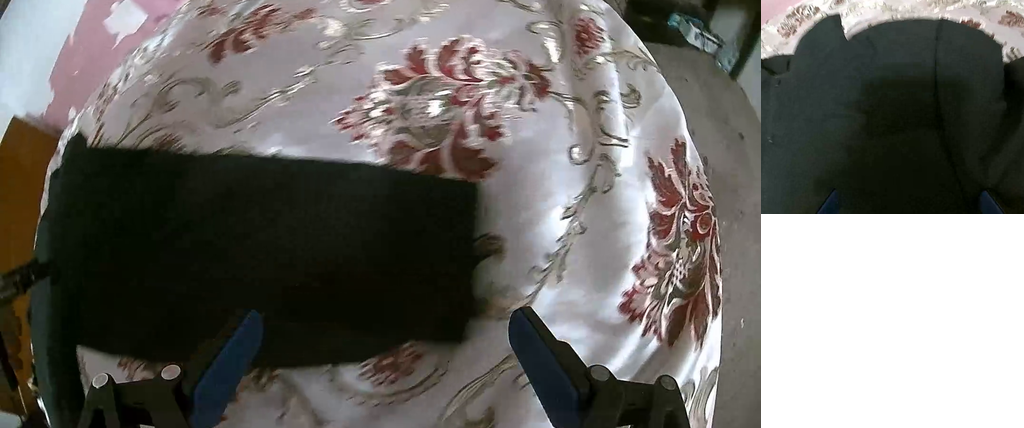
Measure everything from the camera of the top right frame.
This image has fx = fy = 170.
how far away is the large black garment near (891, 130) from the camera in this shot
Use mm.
138 mm
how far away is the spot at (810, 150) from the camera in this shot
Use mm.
160 mm
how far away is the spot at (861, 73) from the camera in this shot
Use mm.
161 mm
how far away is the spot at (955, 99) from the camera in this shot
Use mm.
127 mm
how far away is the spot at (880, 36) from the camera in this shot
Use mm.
167 mm
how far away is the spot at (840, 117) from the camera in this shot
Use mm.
160 mm
